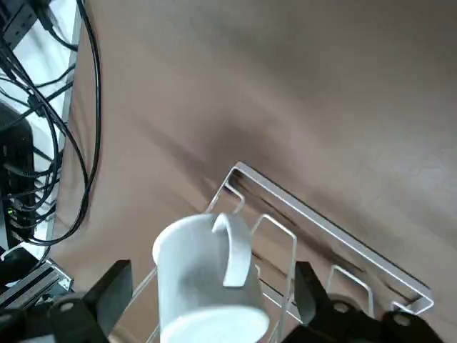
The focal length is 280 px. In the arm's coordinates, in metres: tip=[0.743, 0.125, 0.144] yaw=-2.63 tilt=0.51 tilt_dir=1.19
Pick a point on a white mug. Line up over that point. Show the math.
White mug: at (211, 283)
Where the gripper would land: (215, 265)
Offset right in the picture: about 0.003 m
Offset up in the picture: about -0.004 m
Picture right, in the arm's axes = (cos(yaw), sin(yaw)) = (cos(-2.63), sin(-2.63)) = (-0.872, -0.490)
Picture up, in the arm's axes = (-sin(yaw), cos(yaw)) = (0.490, -0.872)
Move = offset right * picture right + offset up * picture up = 0.003 * (-0.872, -0.490) + (-0.004) * (0.490, -0.872) = (-0.005, 0.002) m
Target = tip + move = (0.743, 0.125) + (-0.005, 0.002) = (0.738, 0.127) m
Distance to move = sqrt((-0.005)^2 + 0.002^2) = 0.005 m
Lined up already (within 0.02 m)? 0.005 < 0.02, so yes
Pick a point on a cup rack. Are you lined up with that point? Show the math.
Cup rack: at (336, 231)
Where the gripper would land: (215, 265)
Offset right in the picture: about 0.060 m
Offset up in the picture: about -0.052 m (measured parallel to the ground, though from here the point appears above the landing spot)
Picture right, in the arm's axes = (cos(yaw), sin(yaw)) = (cos(-2.63), sin(-2.63)) = (-0.872, -0.490)
Picture up, in the arm's axes = (-sin(yaw), cos(yaw)) = (0.490, -0.872)
Move = offset right * picture right + offset up * picture up = 0.060 * (-0.872, -0.490) + (-0.052) * (0.490, -0.872) = (-0.078, 0.016) m
Target = tip + move = (0.743, 0.125) + (-0.078, 0.016) = (0.665, 0.141) m
Distance to move = sqrt((-0.078)^2 + 0.016^2) = 0.080 m
Lined up (within 0.02 m)? 0.080 >= 0.02, so no
